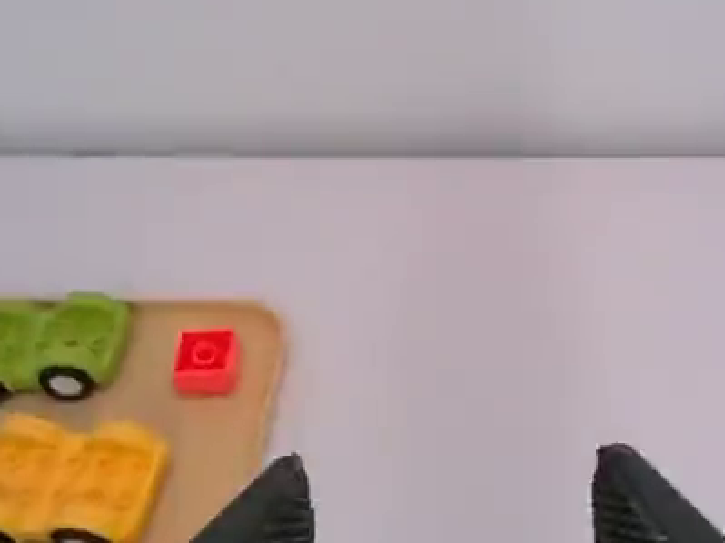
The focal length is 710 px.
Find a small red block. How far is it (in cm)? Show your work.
Pixel: (208, 351)
Opposite edges: (206, 331), (206, 394)
Apparent size = 394 - 331 = 63 px
True size ~ 3.8 cm
Depth = focal length * true size / apparent size = 710 * 3.8 / 63 = 42.8 cm
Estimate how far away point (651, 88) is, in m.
0.56
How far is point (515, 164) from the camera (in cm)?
56.4
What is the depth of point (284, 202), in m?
0.53
